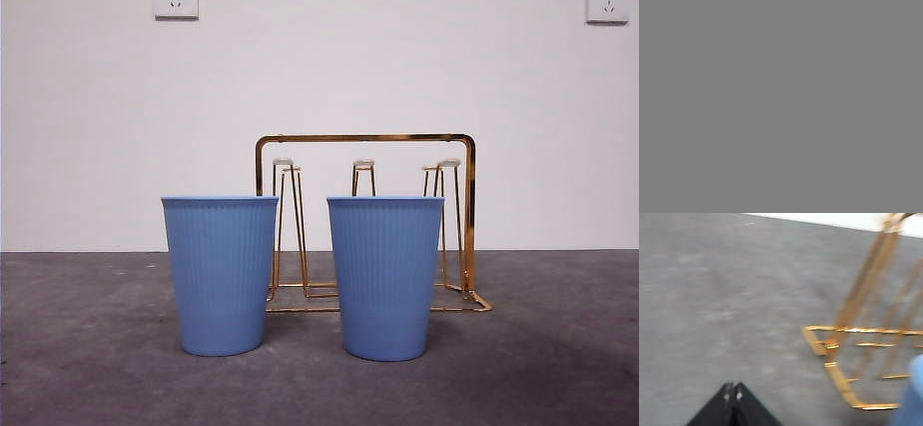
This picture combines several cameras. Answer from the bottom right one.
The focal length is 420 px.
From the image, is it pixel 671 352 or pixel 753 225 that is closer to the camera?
pixel 671 352

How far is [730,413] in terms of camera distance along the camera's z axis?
0.358ft

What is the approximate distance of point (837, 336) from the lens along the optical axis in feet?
1.560

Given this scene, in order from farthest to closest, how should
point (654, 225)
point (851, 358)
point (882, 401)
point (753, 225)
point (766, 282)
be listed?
1. point (753, 225)
2. point (654, 225)
3. point (766, 282)
4. point (851, 358)
5. point (882, 401)

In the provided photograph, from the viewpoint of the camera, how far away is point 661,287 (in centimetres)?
47.5

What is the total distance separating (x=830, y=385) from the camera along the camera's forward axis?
1.371ft

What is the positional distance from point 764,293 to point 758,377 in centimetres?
16.8

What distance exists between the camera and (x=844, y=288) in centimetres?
61.8

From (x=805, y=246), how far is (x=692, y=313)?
1.052 feet

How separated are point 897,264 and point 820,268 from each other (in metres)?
0.177

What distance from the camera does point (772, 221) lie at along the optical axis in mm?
777

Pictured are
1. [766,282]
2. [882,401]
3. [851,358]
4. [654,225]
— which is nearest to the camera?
[882,401]

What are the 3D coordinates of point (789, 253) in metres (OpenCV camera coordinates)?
(0.013, -0.103, 0.669)

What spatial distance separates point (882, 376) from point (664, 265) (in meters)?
0.289

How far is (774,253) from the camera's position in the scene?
2.139ft

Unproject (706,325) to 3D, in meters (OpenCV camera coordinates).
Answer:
(-0.078, 0.007, 0.438)

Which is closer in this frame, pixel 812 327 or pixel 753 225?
pixel 812 327

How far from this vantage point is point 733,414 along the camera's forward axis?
11.0 cm

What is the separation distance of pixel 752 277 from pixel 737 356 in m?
0.182

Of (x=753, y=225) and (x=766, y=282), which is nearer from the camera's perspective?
(x=766, y=282)

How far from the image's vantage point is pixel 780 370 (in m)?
0.411

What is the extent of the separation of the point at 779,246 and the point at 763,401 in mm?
368

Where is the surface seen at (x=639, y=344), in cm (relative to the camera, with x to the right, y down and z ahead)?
(-13.0, 2.3, 38.1)
